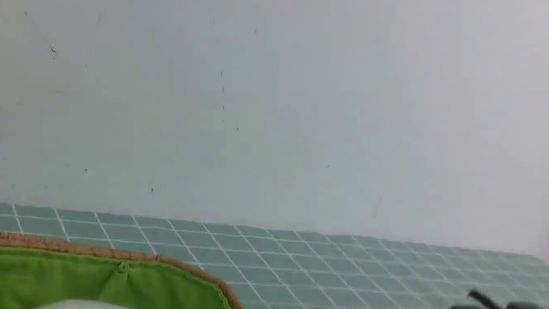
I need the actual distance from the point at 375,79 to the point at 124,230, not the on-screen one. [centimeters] I get 36.3 centimetres.
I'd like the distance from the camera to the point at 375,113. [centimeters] Approximately 96.4 centimetres.
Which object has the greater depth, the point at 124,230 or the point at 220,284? It's the point at 124,230.
